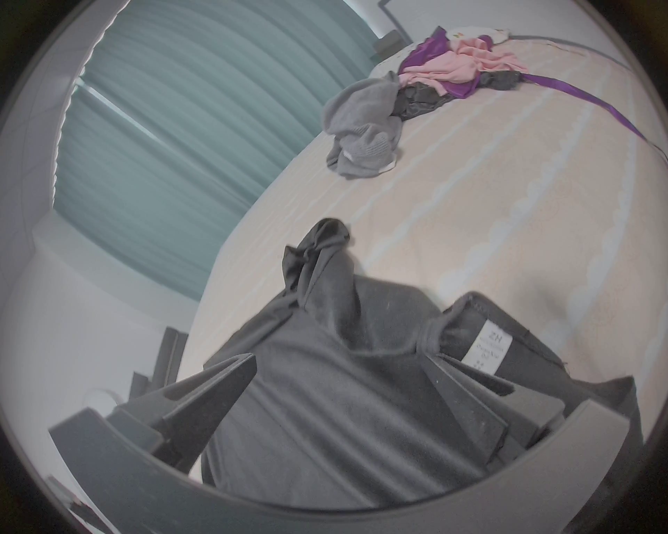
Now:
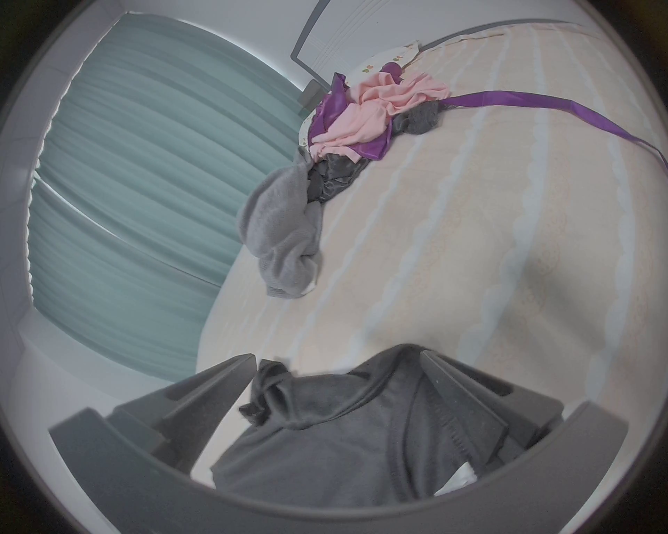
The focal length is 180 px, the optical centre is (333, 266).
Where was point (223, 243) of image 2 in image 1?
[265, 165]
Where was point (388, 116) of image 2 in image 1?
[477, 71]
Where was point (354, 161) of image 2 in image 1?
[440, 94]
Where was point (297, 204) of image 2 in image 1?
[386, 108]
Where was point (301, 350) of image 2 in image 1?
[375, 208]
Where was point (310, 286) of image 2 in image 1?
[390, 165]
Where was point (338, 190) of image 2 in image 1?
[421, 112]
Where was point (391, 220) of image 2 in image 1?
[474, 128]
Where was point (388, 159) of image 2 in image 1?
[471, 99]
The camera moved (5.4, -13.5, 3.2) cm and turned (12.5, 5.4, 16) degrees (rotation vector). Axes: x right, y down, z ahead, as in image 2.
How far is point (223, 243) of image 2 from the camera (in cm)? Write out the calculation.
In image 1: (265, 165)
Lens distortion: too large to triangulate
Depth by eye ≈ 129.8 cm
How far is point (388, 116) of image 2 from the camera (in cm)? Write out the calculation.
In image 1: (477, 71)
Lens distortion: too large to triangulate
Depth by eye ≈ 23.0 cm
